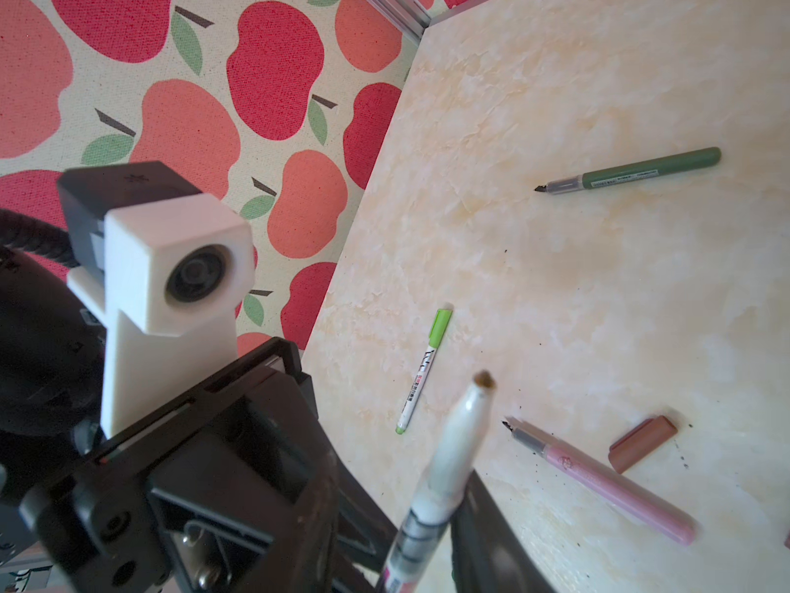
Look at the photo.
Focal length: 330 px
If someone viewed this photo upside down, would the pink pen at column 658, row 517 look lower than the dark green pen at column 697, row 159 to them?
no
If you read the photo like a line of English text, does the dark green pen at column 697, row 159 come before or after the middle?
after
